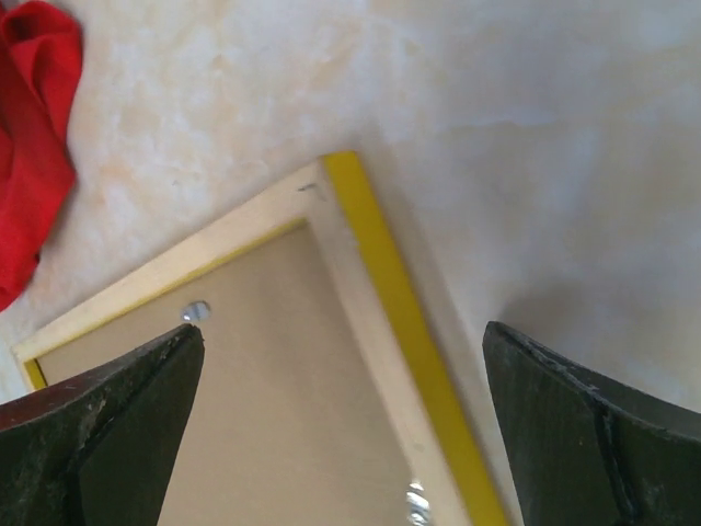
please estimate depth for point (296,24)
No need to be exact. 17 centimetres
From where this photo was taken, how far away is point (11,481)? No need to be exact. 7 centimetres
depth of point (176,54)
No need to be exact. 20 centimetres
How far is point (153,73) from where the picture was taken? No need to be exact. 22 centimetres
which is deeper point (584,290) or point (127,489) point (584,290)
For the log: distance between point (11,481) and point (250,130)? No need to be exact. 15 centimetres
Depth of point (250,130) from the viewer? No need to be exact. 19 centimetres
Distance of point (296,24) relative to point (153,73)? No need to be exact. 9 centimetres
